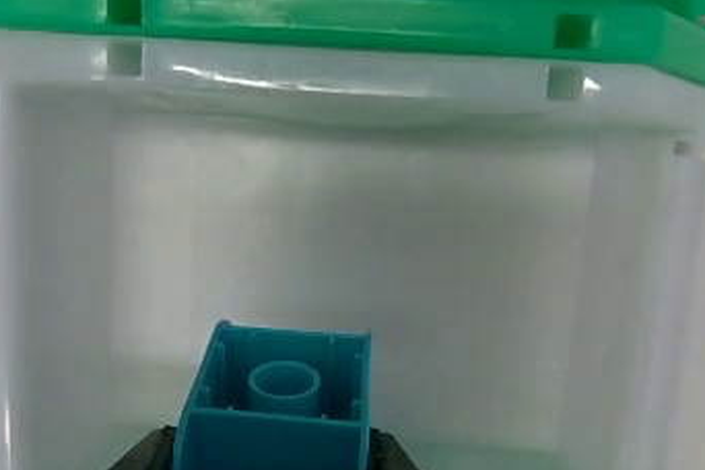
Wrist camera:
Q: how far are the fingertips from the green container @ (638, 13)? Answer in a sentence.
It measures 11.0 cm.

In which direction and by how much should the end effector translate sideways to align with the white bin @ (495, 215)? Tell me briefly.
Should be 6.2 cm to the right.

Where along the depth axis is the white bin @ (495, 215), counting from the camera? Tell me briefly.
24.2 cm, roughly.

